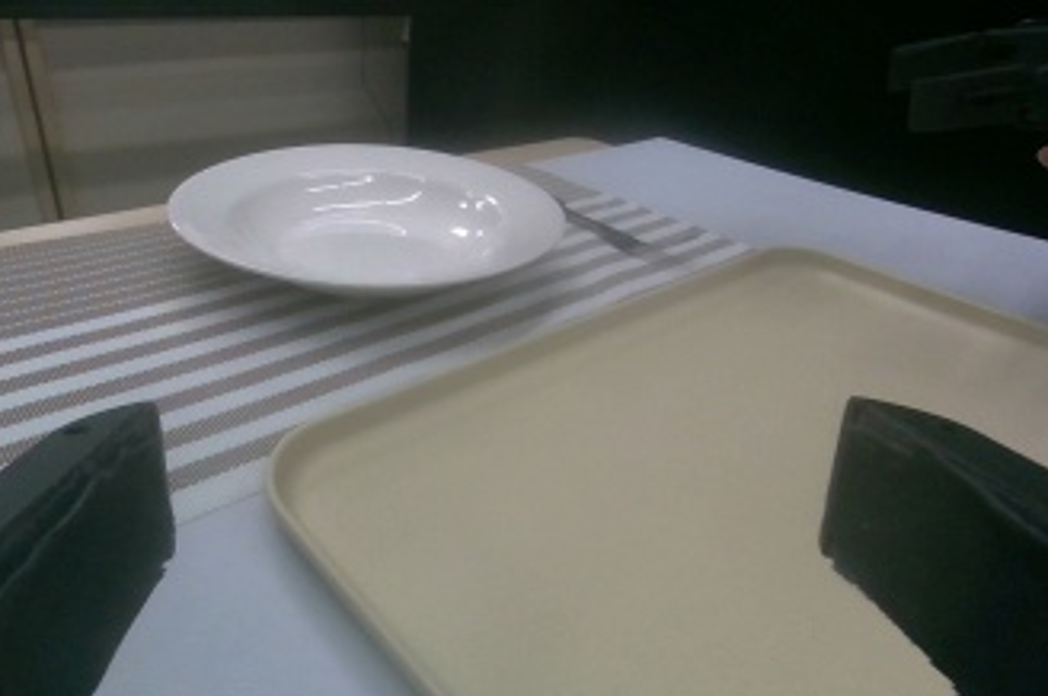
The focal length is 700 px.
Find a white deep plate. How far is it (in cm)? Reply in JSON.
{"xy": [353, 218], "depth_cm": 43.0}
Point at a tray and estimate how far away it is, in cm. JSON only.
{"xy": [554, 512], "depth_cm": 23.3}
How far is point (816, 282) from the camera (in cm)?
40.4
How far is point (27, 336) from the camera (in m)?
0.308
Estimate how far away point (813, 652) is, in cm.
19.2
